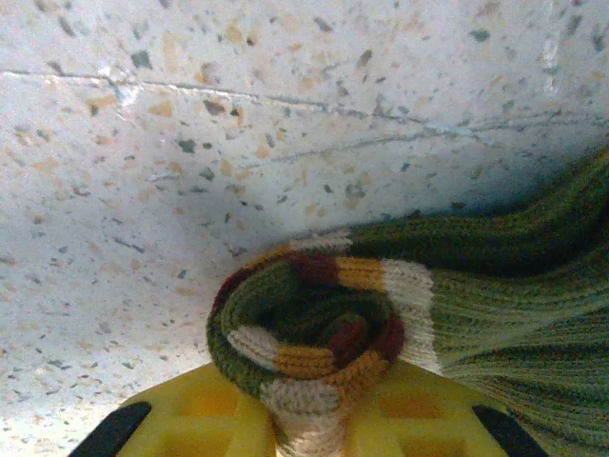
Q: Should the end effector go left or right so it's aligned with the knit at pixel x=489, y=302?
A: Right.
